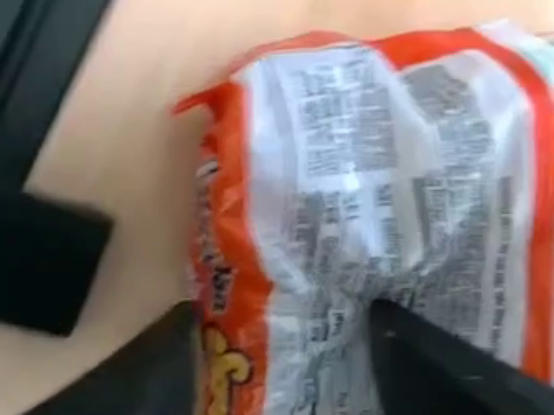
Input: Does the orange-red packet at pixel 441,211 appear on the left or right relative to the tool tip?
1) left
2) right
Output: 2)
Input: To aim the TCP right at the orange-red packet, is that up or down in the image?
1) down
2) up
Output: 2)
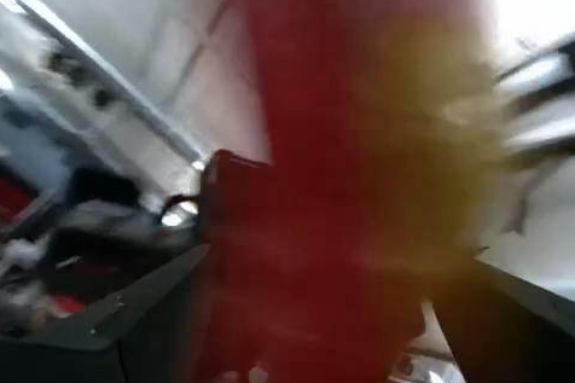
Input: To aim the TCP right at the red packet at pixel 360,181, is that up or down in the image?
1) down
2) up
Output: 2)
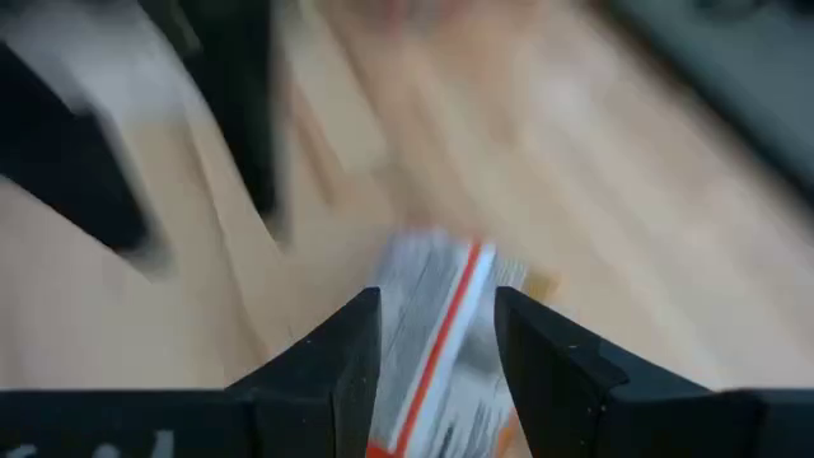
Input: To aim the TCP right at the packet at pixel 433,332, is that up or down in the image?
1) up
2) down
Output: 2)
